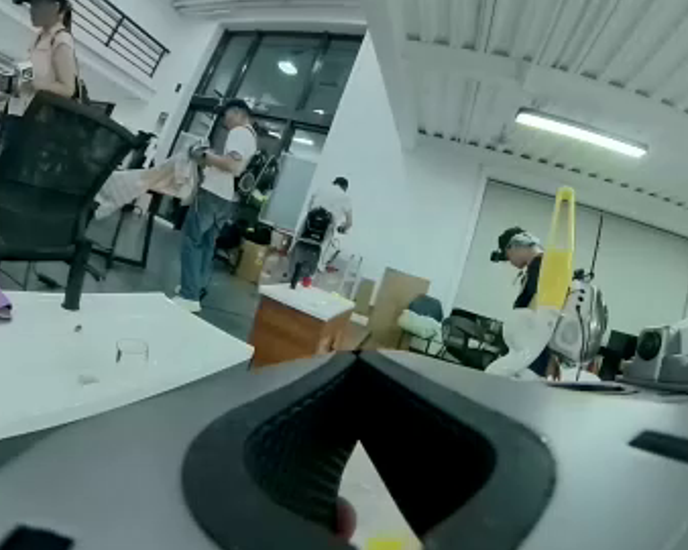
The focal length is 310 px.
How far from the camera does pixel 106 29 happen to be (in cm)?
366.5

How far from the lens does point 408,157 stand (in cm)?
400.1

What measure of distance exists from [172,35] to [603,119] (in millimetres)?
7807

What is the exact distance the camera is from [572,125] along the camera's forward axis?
1888 millimetres

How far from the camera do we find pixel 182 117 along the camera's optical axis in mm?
5164

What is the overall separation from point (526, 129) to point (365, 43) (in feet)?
9.888

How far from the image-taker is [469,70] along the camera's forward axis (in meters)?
1.952

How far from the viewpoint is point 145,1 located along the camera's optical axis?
3.926 metres

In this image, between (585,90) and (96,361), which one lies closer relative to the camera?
(96,361)

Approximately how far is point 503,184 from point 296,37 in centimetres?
466.5

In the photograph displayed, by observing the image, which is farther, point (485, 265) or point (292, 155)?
point (292, 155)

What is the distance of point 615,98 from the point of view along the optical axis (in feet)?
5.319

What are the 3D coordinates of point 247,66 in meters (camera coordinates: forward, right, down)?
(4.955, -1.943, -3.995)

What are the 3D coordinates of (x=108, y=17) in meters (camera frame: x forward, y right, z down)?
(3.547, -4.442, -4.446)

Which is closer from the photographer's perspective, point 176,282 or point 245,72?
point 176,282

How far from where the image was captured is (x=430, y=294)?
157.52 inches

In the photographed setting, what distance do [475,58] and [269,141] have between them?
381.7cm
